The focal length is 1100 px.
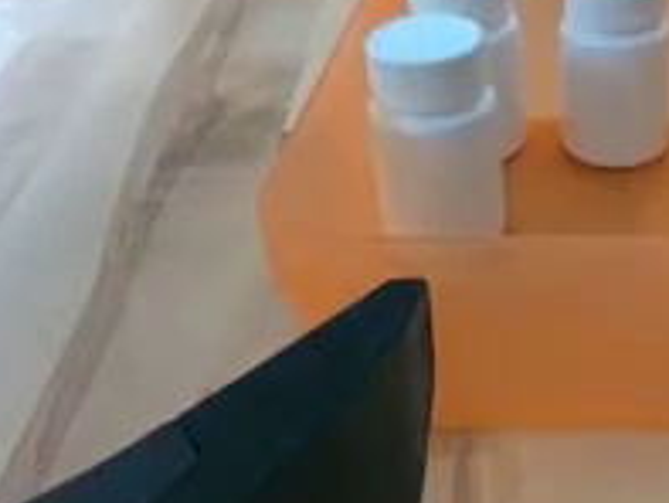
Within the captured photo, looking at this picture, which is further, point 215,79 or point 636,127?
point 215,79

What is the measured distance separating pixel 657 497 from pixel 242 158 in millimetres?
223

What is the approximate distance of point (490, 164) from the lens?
0.34 metres

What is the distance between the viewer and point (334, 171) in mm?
354

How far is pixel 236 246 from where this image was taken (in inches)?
15.47

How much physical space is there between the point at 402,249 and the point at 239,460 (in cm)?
19.3

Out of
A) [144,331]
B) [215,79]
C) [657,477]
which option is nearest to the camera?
[657,477]

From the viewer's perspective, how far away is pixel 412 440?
0.10 metres

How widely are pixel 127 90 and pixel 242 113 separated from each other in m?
0.06

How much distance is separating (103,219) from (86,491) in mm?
354

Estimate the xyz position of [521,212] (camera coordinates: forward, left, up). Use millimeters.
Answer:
(382, -65, 13)

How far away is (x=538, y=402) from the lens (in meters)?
0.29

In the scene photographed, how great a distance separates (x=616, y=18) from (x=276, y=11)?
0.758 feet

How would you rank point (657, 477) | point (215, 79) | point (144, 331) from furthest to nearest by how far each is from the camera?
point (215, 79)
point (144, 331)
point (657, 477)

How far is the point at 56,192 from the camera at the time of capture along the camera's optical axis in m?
0.44

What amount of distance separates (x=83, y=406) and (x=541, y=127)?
0.619 ft

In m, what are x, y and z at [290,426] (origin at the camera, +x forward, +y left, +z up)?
(0.077, 0.002, -0.012)

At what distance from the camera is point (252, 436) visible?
0.08m

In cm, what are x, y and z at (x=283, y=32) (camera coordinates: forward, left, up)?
(52.8, 2.3, 10.3)

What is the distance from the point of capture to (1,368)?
1.168ft

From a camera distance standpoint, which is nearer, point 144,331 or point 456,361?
point 456,361

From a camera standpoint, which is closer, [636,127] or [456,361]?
[456,361]

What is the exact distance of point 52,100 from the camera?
0.50m
